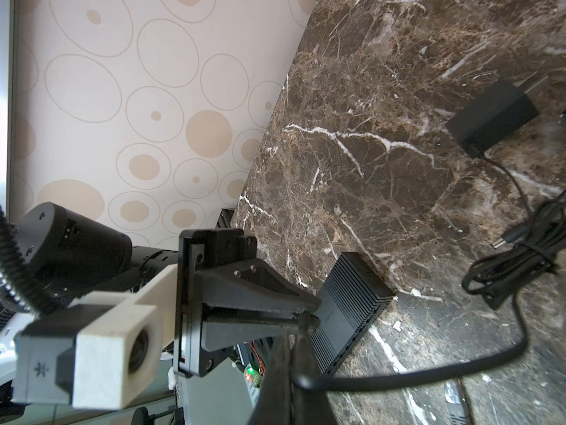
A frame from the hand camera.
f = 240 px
Which of the surface at (321,344) and the surface at (290,159) is at the greater distance from the camera?
=> the surface at (290,159)
Find which of the surface at (187,160) and the surface at (543,135) lies farther from the camera.
=> the surface at (187,160)
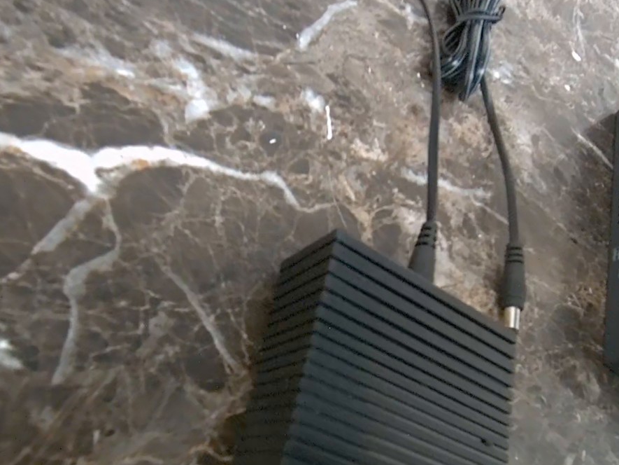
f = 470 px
Which of the surface at (488,192) and the surface at (105,274) is at the greater distance from the camera?
=> the surface at (488,192)
Find which of the surface at (601,174) and the surface at (75,180) lies farther from the camera.
=> the surface at (601,174)
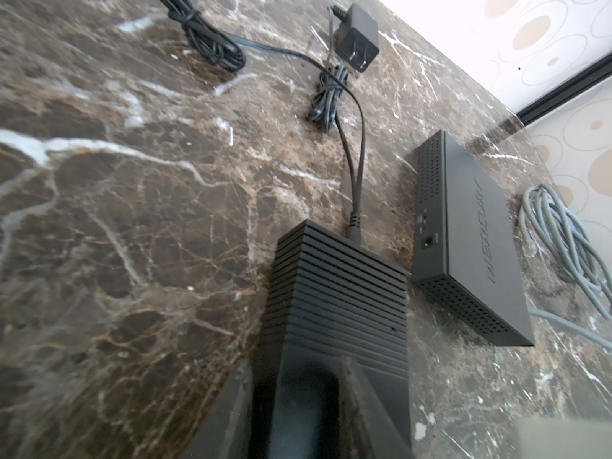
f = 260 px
Which of the surface at (130,321) and the surface at (481,281) is at the greater distance from the camera?
=> the surface at (481,281)
Find which of the surface at (533,262) and the surface at (89,443) lies farther from the camera.
=> the surface at (533,262)
